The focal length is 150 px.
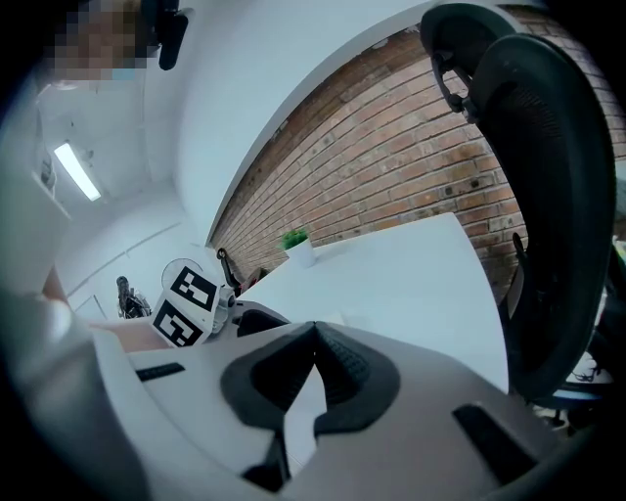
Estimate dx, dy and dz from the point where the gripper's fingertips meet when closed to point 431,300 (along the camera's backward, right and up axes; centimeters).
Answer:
(-6.4, 17.3, -2.1)

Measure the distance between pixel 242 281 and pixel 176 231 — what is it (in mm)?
1773

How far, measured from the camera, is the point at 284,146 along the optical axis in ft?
2.492

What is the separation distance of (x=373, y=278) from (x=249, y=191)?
121.1cm

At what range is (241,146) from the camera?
30.07 inches

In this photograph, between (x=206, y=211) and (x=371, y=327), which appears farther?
(x=206, y=211)

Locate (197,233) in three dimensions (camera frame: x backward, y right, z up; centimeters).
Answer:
(-251.2, -235.8, 31.4)

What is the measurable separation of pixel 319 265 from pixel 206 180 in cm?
155.1

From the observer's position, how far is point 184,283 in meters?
0.141

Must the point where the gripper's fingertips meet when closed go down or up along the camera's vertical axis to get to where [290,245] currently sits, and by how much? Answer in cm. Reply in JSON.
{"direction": "up", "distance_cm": 6.7}

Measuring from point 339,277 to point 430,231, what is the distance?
28.1cm

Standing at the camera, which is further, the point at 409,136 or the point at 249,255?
the point at 249,255

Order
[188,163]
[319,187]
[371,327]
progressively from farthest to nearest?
[188,163]
[319,187]
[371,327]

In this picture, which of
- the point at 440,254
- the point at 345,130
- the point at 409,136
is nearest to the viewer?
the point at 440,254

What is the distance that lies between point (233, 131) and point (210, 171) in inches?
23.29

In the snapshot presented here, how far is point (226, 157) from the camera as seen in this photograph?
2.941 ft

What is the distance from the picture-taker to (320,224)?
885 mm

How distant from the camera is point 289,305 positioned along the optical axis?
1.183 feet

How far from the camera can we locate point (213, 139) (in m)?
0.892

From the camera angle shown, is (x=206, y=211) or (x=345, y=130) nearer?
(x=345, y=130)

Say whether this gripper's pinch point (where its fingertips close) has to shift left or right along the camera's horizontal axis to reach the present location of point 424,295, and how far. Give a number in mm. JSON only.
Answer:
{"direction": "right", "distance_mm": 173}

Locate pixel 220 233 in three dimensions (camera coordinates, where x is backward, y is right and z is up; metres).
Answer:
(-2.065, -1.455, 0.242)

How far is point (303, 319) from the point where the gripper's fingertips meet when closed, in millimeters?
193

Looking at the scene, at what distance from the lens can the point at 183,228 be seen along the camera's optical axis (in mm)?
2449

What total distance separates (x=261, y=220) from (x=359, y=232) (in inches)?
34.09

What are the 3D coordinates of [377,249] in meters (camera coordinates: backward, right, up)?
(-0.419, 0.186, 0.000)

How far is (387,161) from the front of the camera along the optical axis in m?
0.522
